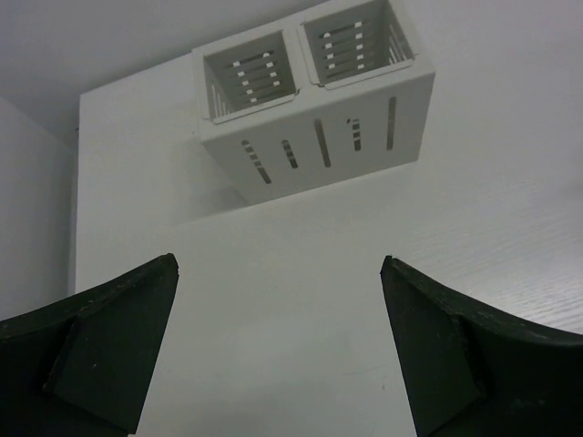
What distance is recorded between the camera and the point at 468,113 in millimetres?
385

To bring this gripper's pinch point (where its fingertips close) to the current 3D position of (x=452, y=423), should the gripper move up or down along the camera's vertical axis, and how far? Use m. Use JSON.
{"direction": "down", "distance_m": 0.031}

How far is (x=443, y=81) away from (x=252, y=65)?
0.222 metres

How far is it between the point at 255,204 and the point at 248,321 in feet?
0.415

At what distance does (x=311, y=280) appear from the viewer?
0.352 m

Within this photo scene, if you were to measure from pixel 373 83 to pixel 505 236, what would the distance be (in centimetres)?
19.0

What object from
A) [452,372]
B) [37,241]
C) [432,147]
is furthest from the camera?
[37,241]

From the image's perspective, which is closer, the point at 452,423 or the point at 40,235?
the point at 452,423

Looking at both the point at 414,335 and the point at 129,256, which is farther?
the point at 129,256

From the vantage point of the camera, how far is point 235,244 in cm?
38.4

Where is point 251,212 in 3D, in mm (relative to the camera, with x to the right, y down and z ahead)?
(-48, -7, 395)

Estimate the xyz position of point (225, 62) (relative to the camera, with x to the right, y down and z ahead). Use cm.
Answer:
(-6.4, -14.4, 32.7)

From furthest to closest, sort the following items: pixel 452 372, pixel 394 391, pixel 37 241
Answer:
pixel 37 241 > pixel 394 391 > pixel 452 372

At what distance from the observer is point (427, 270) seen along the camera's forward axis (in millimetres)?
331

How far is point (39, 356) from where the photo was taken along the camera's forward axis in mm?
71

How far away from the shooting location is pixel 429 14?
448 mm

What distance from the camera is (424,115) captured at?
0.306 meters

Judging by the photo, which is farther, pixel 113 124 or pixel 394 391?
pixel 113 124

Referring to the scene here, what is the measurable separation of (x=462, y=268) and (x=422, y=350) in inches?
9.88

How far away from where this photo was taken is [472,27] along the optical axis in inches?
16.74

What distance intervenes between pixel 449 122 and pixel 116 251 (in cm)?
40.3

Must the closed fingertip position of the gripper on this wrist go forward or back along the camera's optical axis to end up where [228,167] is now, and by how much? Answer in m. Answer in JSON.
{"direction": "forward", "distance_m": 0.173}

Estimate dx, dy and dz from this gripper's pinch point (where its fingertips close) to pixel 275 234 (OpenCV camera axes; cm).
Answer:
(-1.4, -0.2, 23.0)

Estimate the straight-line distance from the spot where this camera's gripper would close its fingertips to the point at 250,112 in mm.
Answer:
170

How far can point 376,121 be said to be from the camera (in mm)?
303

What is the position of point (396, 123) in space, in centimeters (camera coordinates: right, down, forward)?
(8.9, -8.3, 31.0)

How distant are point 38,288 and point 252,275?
33.5 centimetres
